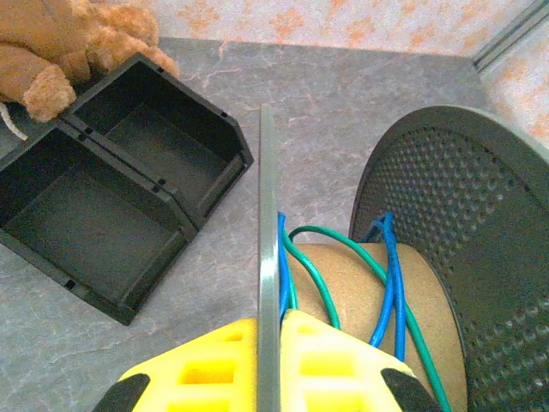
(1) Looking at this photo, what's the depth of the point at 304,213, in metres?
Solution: About 0.469 metres from the camera.
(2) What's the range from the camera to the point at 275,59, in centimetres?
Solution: 55.6 centimetres or so.
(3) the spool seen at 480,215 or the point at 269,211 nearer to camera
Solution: Going with the point at 269,211.
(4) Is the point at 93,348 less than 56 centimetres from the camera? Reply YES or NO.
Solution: YES
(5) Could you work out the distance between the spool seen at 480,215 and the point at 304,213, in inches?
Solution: Just about 13.9 inches.
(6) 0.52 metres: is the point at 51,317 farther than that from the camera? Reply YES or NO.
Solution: NO
